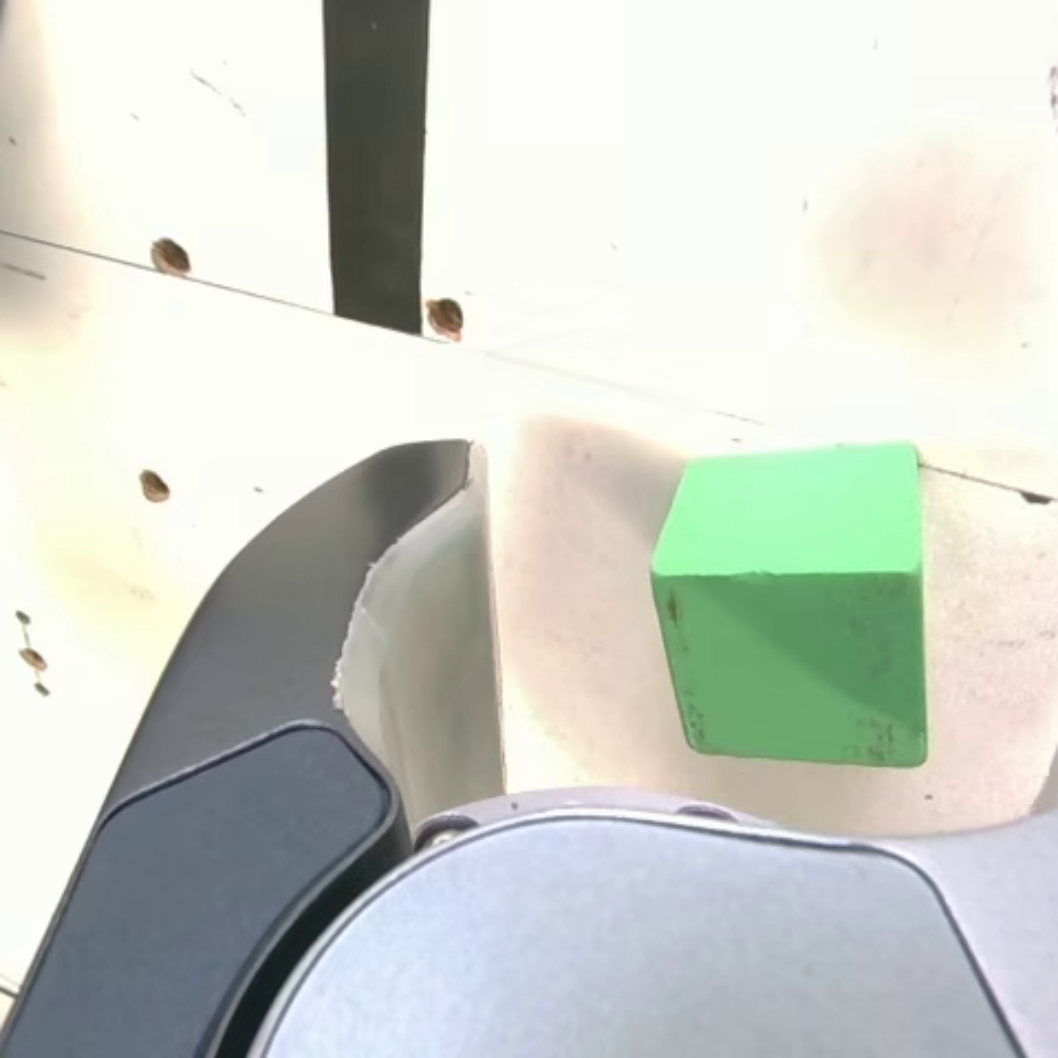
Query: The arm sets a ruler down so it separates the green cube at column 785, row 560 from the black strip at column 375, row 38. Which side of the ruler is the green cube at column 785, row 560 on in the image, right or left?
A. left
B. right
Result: B.
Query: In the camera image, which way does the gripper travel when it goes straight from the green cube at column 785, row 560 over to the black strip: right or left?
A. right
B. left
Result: B.
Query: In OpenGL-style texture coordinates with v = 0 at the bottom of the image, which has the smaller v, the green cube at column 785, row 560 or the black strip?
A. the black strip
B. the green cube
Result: B.
